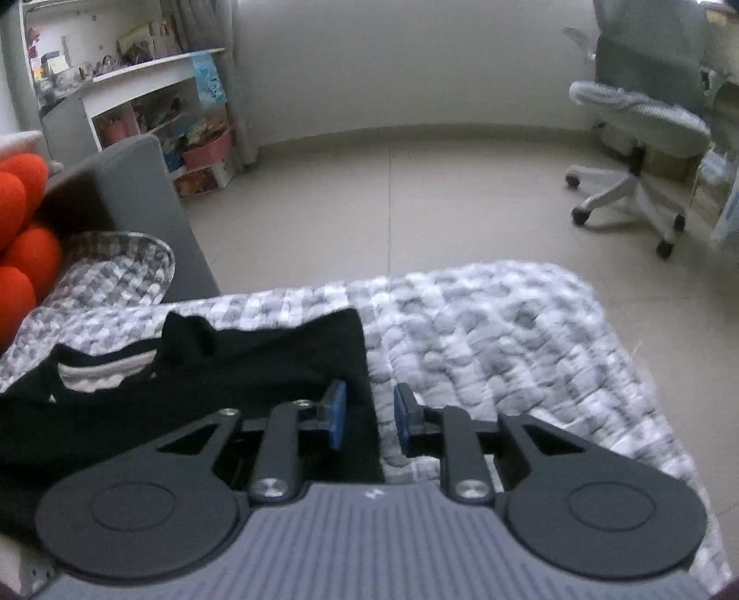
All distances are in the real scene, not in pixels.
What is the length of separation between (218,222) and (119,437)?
4.393 feet

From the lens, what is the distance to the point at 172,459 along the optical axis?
0.057m

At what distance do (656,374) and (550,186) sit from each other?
921 millimetres

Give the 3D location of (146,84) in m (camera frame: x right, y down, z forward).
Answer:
(-0.831, -0.818, 0.859)

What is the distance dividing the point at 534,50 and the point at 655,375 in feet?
5.676

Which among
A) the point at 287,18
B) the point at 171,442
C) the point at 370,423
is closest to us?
the point at 171,442

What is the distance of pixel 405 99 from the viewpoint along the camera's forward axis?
159.8 centimetres

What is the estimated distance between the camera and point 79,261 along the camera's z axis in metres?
0.399

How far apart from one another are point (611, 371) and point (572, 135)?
2.061 m

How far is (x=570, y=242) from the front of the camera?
36.57 inches

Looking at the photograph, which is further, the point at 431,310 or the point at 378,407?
the point at 431,310

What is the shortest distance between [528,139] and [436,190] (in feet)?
2.928

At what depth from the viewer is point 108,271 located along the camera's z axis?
15.54 inches

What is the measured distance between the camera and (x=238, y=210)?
138.4 centimetres

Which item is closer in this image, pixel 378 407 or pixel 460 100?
pixel 378 407

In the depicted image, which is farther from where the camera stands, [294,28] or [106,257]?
[294,28]

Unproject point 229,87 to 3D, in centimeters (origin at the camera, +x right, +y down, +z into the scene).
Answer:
(-74.0, -114.3, 141.8)

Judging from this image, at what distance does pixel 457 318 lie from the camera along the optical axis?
21.5 cm

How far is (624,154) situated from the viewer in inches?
55.13

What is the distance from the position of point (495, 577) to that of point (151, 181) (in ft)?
2.147

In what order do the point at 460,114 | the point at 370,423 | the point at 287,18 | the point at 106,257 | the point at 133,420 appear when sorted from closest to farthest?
1. the point at 370,423
2. the point at 133,420
3. the point at 106,257
4. the point at 287,18
5. the point at 460,114

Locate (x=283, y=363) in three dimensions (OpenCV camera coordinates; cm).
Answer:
(-4.8, 3.2, 18.4)

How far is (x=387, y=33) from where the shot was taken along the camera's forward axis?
1.342m
